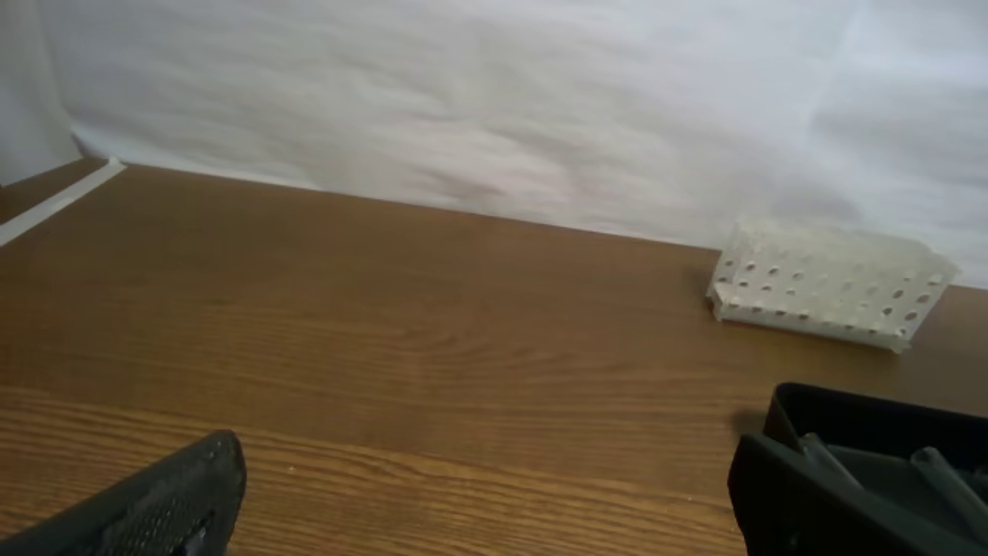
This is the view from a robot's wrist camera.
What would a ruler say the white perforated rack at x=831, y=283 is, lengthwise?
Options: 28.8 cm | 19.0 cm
19.0 cm
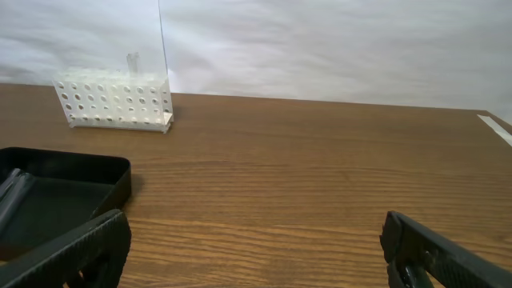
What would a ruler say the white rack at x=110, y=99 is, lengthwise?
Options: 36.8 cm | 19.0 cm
19.0 cm
